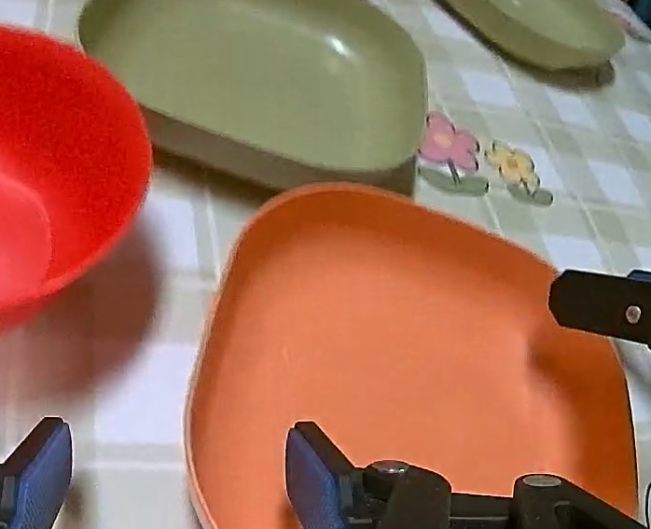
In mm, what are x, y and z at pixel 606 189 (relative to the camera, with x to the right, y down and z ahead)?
(162, -40, 374)

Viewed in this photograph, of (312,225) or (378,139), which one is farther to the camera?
(378,139)

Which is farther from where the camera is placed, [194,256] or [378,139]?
[378,139]

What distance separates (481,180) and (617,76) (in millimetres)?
226

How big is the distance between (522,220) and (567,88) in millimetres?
151

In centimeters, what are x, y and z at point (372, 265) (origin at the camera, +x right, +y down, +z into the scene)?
(1.6, 0.0, 23.7)

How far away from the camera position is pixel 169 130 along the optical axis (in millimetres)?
226

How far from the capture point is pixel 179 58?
0.284 m

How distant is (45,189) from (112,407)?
0.075 metres

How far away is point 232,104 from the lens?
0.281 m

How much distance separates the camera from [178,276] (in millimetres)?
233

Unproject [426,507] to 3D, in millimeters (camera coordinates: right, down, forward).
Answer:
(15, 32, 90)

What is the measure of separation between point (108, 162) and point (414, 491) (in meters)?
0.145

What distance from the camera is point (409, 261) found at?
24.1cm

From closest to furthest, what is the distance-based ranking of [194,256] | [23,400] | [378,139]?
[23,400]
[194,256]
[378,139]

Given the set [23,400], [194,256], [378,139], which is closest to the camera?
[23,400]

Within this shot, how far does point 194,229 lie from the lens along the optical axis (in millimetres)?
246

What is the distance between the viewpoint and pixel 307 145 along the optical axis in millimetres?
281

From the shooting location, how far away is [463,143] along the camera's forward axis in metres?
0.339

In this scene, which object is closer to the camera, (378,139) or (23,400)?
(23,400)

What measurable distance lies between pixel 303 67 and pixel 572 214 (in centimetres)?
15.4

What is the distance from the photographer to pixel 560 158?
14.58 inches

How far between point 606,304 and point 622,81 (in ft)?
1.088
